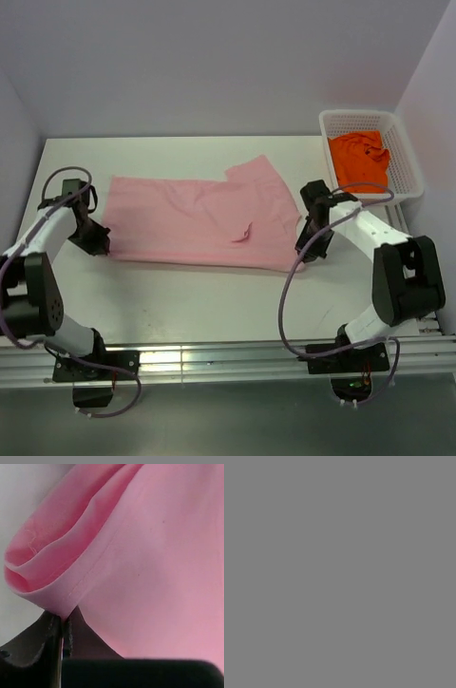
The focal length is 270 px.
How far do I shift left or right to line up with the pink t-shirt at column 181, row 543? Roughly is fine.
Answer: 78 mm right
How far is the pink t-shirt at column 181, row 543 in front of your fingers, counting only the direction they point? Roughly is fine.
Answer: 54 mm
